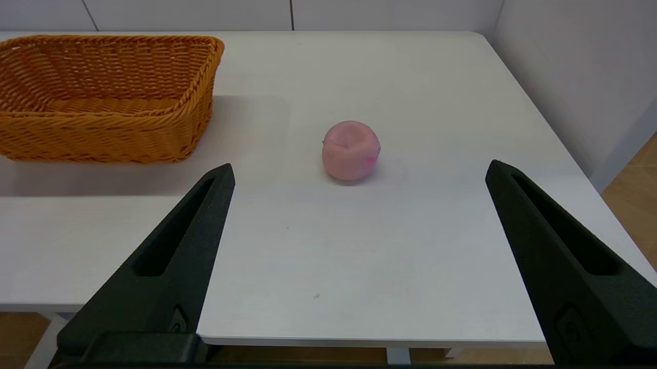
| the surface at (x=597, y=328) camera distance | 71 millimeters |
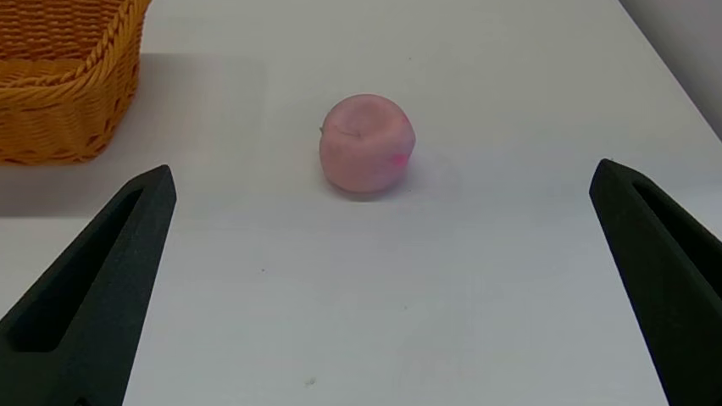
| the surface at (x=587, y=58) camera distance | 476 millimeters |
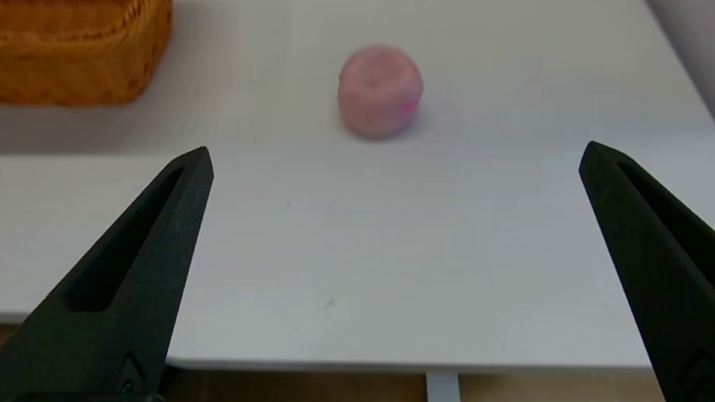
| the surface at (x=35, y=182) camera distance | 318 millimeters |
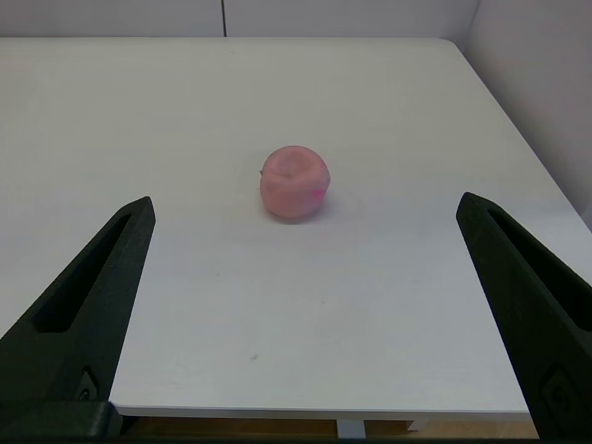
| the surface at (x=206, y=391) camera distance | 234 millimeters |
